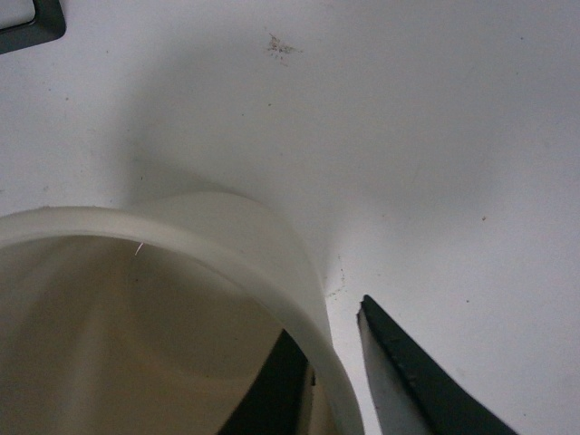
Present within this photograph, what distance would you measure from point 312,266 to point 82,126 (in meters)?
0.11

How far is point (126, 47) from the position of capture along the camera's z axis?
0.450ft

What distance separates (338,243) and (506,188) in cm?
6.8

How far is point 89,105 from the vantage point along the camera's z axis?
14.2 centimetres

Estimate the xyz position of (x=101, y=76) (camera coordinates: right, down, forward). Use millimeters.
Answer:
(-74, -57, 140)

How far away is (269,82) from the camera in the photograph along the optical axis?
0.449 ft

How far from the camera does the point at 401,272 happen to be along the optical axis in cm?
14.7

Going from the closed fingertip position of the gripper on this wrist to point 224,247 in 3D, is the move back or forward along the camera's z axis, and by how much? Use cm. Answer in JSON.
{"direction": "back", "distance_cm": 4.0}

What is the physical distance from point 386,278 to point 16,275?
122 mm

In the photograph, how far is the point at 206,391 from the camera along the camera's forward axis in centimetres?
14.7

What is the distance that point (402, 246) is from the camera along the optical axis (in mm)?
145

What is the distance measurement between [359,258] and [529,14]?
0.11 meters

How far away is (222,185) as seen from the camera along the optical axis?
14.4 cm

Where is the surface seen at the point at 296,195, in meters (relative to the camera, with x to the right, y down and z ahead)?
(0.003, -0.011, 0.143)

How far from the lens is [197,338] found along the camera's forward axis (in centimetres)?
15.2

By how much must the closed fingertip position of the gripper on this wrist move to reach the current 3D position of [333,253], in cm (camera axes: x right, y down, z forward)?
(0.9, -1.0, 4.6)

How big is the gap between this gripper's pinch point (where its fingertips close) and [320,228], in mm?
49

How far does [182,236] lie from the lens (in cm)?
6.0

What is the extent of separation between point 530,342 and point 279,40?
0.16 metres

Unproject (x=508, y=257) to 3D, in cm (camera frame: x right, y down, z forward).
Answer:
(8.8, 1.4, 14.4)

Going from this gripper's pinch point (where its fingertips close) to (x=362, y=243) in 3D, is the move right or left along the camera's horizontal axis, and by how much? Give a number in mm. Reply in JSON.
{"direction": "right", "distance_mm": 21}
